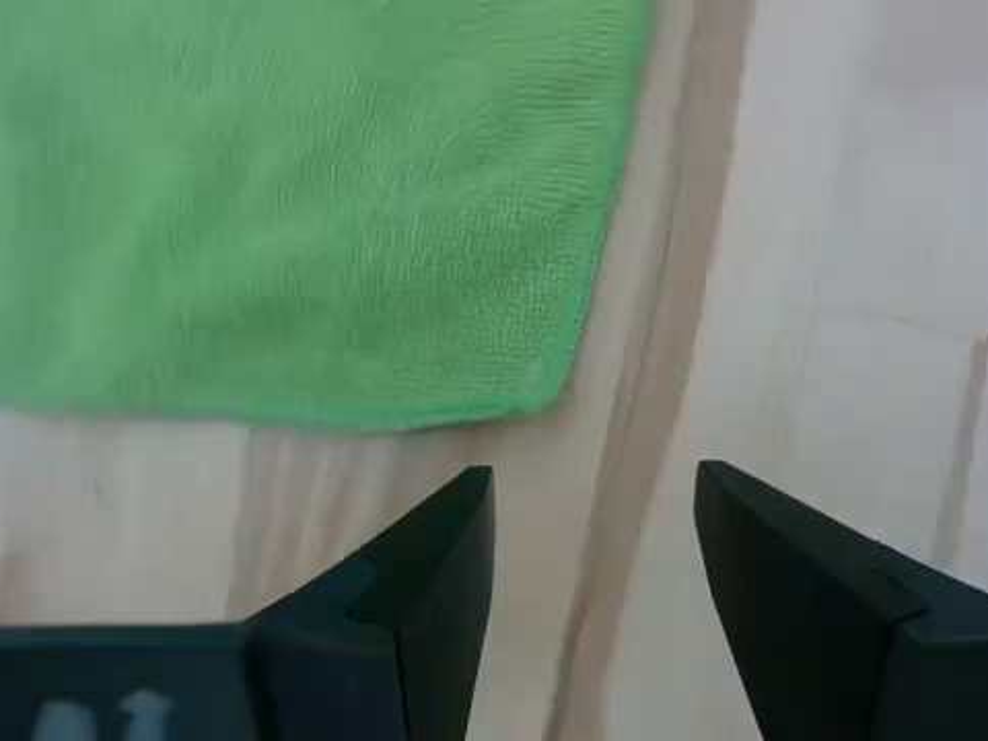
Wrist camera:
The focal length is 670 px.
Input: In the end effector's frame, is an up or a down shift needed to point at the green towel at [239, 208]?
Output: Up
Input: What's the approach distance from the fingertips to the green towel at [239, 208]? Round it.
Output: 7 cm
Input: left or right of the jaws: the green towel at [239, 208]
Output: Left
